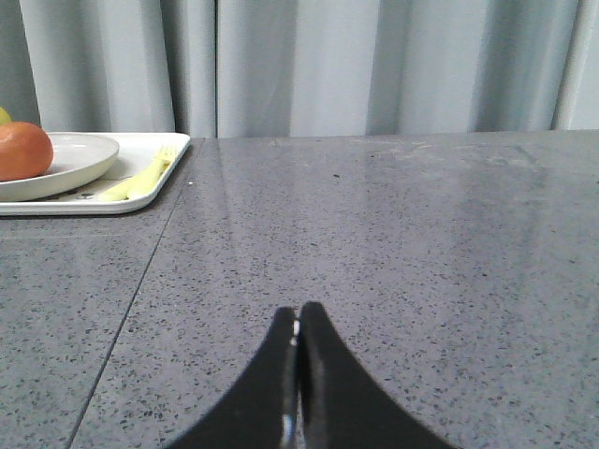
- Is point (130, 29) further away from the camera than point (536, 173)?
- Yep
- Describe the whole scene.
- A speckled grey surface fills most of the view, with a pale, vertically folded or panelled backdrop behind it. At the left, a white tray with a dark rim holds a pale round dish with a reddish-orange round item, and a yellow utensil-like object lies beside the dish. A dark pointed shape, likely part of the gripper, rises from the bottom edge.
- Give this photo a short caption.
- Tray on a speckled grey surface
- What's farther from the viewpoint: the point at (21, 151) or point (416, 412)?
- Of the pair the point at (21, 151) and point (416, 412), the one farther out is the point at (21, 151).
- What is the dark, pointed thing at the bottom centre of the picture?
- Probably part of the gripper
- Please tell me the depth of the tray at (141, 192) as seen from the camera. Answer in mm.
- From the look of it, the tray at (141, 192) is 448 mm from the camera.
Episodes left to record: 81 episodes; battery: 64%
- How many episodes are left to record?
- 81 episodes
